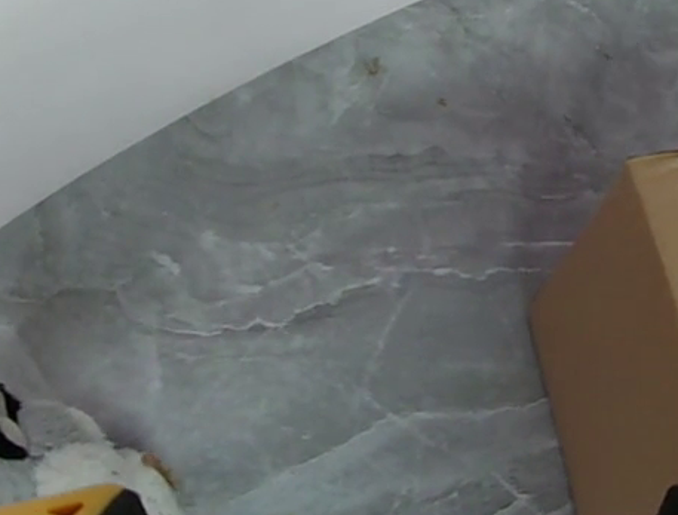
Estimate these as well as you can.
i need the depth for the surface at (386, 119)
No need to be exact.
About 42 cm.

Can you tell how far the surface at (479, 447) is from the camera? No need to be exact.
About 33 cm.

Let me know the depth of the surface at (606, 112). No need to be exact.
About 42 cm.

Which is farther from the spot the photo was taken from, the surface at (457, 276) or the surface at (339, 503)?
The surface at (457, 276).

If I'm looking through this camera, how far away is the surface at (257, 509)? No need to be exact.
About 32 cm.

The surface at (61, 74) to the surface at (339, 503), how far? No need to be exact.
About 29 cm.

